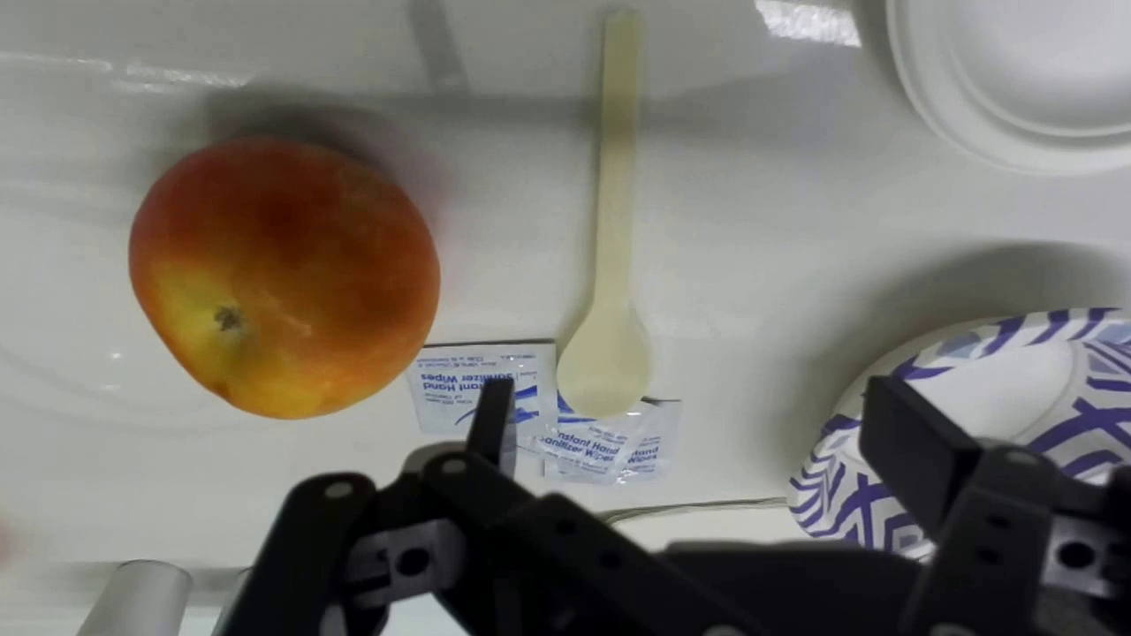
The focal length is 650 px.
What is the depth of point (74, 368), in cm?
23.5
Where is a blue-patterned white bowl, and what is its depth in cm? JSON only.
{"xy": [846, 509], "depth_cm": 28.8}
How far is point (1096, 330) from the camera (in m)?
0.206
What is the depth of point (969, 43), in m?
0.173
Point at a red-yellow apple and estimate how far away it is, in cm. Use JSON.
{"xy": [284, 266], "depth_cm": 14.7}
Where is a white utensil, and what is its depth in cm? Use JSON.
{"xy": [606, 356], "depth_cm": 24.2}
